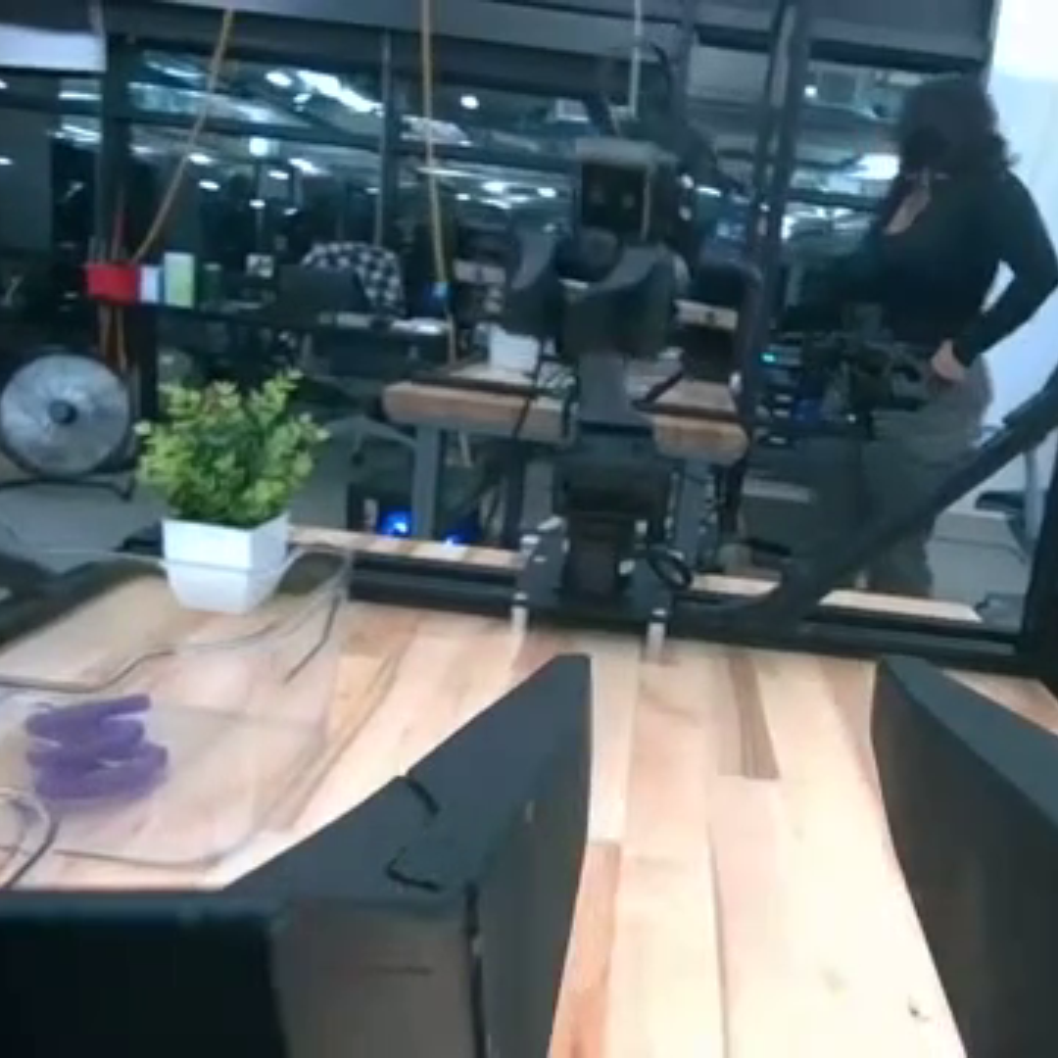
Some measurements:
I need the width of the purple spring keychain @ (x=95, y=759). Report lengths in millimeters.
roughly 56 millimeters
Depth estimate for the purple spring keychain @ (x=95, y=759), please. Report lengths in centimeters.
It's 47.1 centimeters away.
